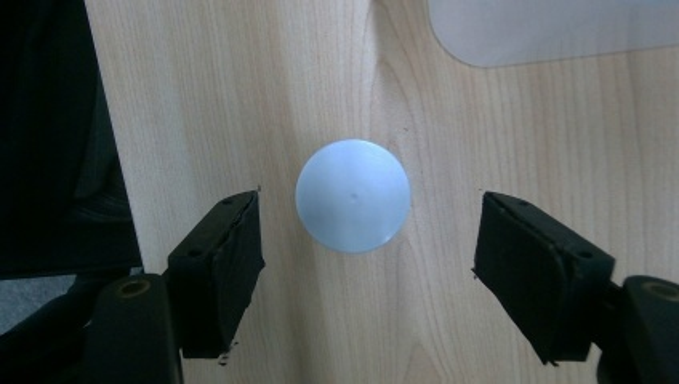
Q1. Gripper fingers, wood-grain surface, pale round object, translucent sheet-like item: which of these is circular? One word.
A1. Object

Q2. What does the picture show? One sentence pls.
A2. A wrist camera view of a pale round object on a wooden surface between two black gripper fingers.

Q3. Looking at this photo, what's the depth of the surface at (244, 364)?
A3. approx. 18.3 centimetres

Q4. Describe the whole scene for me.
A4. A pale, round, disc-like object sits on a light wood-grain surface, with black gripper fingers on either side of it. Part of a translucent greyish item with a rounded corner shows at the top right. The left edge is mostly dark, with a bit of grey floor visible at the lower left.

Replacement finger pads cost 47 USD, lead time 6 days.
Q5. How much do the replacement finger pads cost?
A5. 47 USD

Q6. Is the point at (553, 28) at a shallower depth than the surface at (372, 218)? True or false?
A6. false

